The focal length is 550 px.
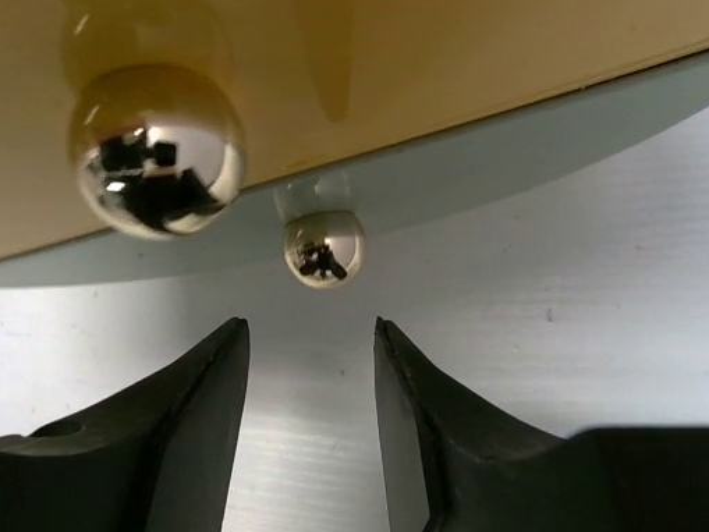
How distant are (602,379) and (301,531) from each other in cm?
11.8

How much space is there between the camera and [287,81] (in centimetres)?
8.0

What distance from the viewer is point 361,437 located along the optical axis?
0.641ft

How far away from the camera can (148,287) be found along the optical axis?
0.735ft

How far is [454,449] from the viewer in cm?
6.6

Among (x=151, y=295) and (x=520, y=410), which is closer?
(x=520, y=410)

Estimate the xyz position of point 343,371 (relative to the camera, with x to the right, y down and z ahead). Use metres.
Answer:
(-0.004, 0.038, 0.200)

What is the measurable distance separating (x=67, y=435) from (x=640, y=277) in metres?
0.171

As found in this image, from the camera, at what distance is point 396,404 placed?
0.328ft

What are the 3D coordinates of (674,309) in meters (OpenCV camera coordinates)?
(0.101, 0.014, 0.175)

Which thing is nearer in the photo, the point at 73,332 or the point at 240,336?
the point at 240,336

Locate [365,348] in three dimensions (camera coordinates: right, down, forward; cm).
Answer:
(0.4, 3.0, 19.9)

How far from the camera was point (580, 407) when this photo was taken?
0.179 meters

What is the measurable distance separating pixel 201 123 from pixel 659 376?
0.166 meters

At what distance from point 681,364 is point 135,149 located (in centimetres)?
17.4

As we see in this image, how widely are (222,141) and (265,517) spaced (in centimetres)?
17.3

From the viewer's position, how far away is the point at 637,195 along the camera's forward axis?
182 mm

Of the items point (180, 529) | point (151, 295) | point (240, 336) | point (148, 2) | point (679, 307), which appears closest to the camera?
point (148, 2)

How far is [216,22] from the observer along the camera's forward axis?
67mm

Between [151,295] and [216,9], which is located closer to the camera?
[216,9]

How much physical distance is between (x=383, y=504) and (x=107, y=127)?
0.547ft

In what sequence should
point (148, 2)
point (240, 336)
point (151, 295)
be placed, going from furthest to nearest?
point (151, 295) → point (240, 336) → point (148, 2)

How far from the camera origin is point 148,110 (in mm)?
65
